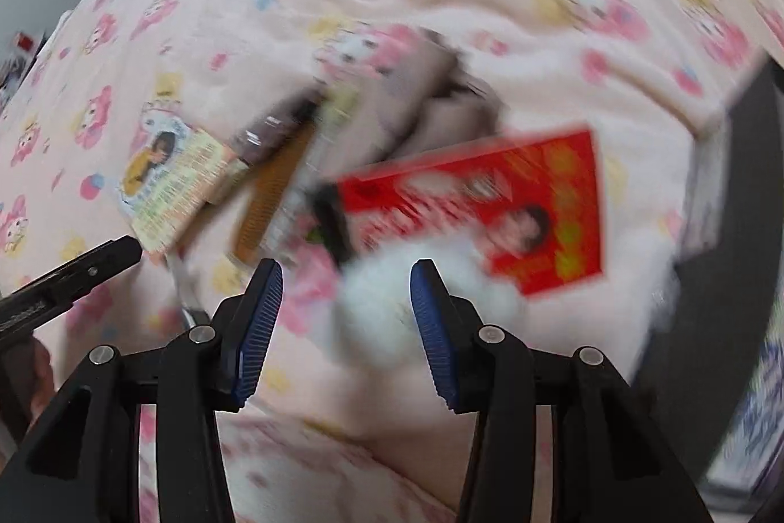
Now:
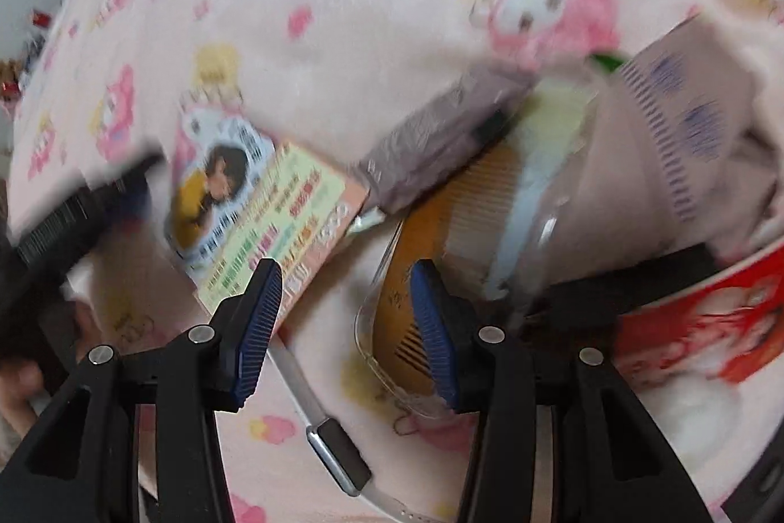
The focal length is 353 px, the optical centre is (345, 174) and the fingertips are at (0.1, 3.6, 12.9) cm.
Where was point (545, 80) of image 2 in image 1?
[338, 84]
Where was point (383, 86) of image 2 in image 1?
[257, 97]
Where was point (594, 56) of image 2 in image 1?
[375, 68]
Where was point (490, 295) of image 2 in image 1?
[293, 200]
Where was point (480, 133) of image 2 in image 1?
[298, 114]
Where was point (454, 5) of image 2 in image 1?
[309, 50]
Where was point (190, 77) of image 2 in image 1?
[151, 92]
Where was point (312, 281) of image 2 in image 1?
[203, 207]
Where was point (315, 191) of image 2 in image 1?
[207, 155]
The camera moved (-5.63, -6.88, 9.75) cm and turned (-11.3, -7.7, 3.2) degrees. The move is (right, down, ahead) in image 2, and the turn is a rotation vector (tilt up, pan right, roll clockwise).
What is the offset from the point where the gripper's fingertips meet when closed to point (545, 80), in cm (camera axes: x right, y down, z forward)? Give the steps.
Same point in image 1: (338, 84)
Lens distortion: too large to triangulate
Estimated depth ~ 11.4 cm
Right of the camera ~ 7.5 cm
Down from the camera ~ -3.6 cm
Offset = (right, down, depth) - fingertips = (7.5, -3.6, 11.4) - (0.1, 3.6, 12.9) = (7.4, -7.2, -1.5) cm
Between the fingers? no
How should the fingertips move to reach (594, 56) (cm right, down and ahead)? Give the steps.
Same point in image 1: (375, 68)
Lens distortion: too large to triangulate
Estimated depth ~ 10.9 cm
Right of the camera ~ 10.0 cm
Down from the camera ~ -4.7 cm
Offset = (right, down, depth) - fingertips = (10.0, -4.7, 10.9) - (0.1, 3.6, 12.9) = (9.9, -8.3, -2.0) cm
Between the fingers? no
